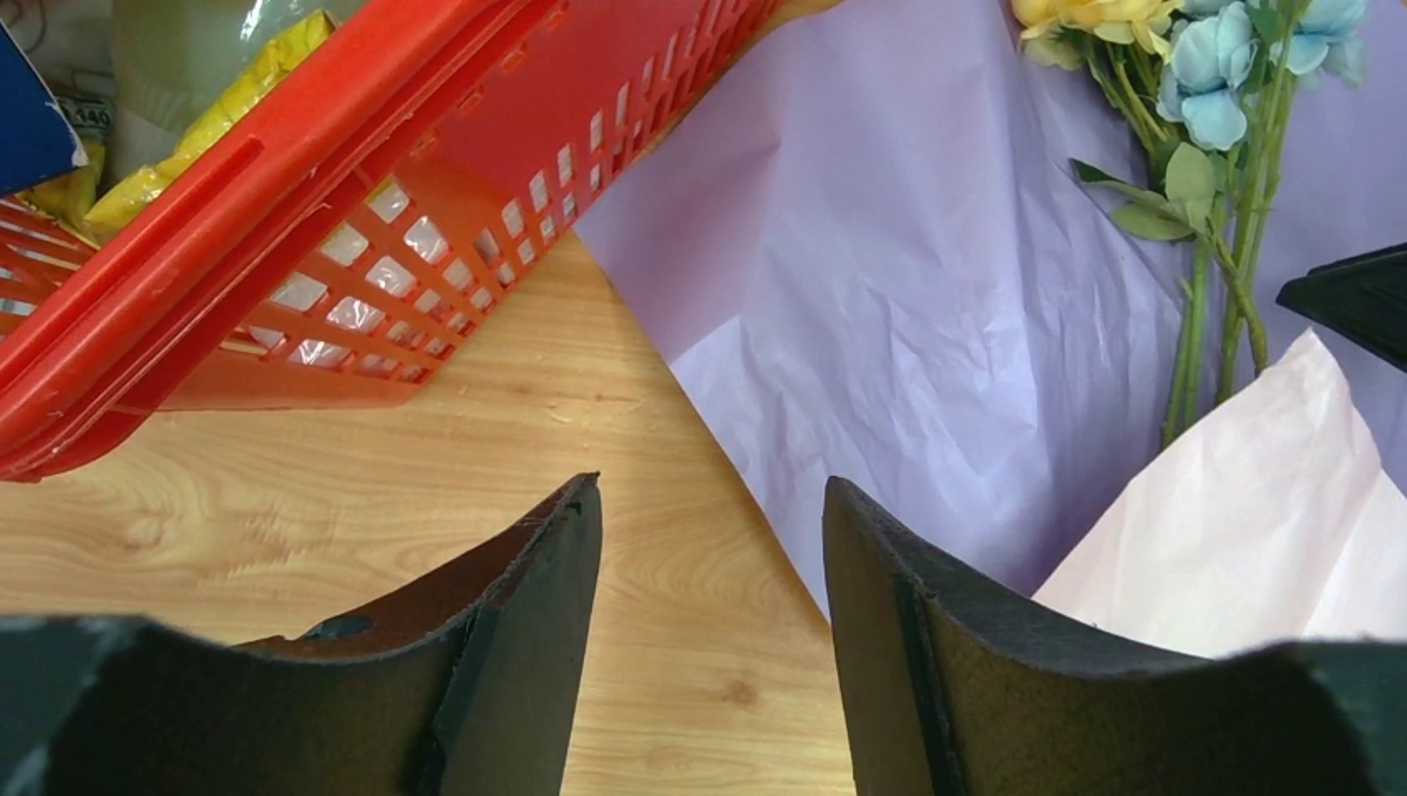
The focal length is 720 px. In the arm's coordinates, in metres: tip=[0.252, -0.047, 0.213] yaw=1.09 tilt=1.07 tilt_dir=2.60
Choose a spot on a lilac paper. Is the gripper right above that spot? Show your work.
Lilac paper: pixel (896, 299)
Spot straight below the gripper: (663, 514)
Offset right in the picture ≈ 0.117 m
Offset up in the picture ≈ 0.112 m
Picture right, in the arm's axes = (cos(yaw), sin(yaw)) = (cos(1.09), sin(1.09)) = (0.462, 0.887)
Picture up, in the arm's axes = (-sin(yaw), cos(yaw)) = (-0.887, 0.462)
Move = offset right * picture right + offset up * picture up = 0.117 * (0.462, 0.887) + 0.112 * (-0.887, 0.462) = (-0.045, 0.156) m
Target = tip + move = (0.252, -0.047) + (-0.045, 0.156) = (0.207, 0.109) m
Distance to move = sqrt((-0.045)^2 + 0.156^2) = 0.162 m
Lined up (within 0.02 m)? 0.162 >= 0.02, so no
